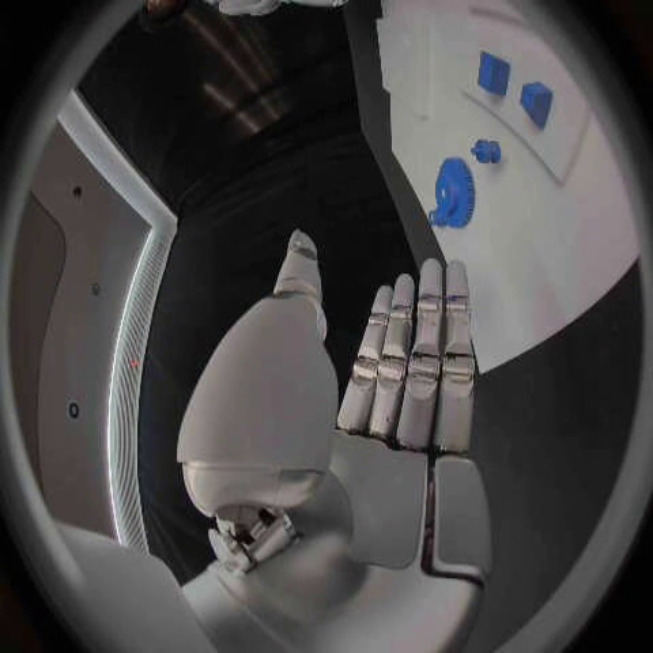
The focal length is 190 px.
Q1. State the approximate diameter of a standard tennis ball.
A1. A standard tennis ball is about 6.7 centimetres in diameter.

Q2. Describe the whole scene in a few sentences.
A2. A pale robotic hand with its fingers extended reaches over a dark area beside a white surface. Several blue objects, including a toothed gear and two block-like pieces, rest on the white surface. A ribbed, glowing light strip and a grey panel are on the left.

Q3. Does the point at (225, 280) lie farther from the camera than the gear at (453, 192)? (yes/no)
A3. Yes

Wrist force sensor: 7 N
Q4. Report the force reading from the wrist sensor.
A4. The wrist sensor reads 7 N.

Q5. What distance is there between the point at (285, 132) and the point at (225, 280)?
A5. 976 millimetres

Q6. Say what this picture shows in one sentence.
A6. It shows a wide-angle view of a robotic hand near a white surface with a few blue parts on it.

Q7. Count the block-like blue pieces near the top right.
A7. There are two block-like blue pieces.

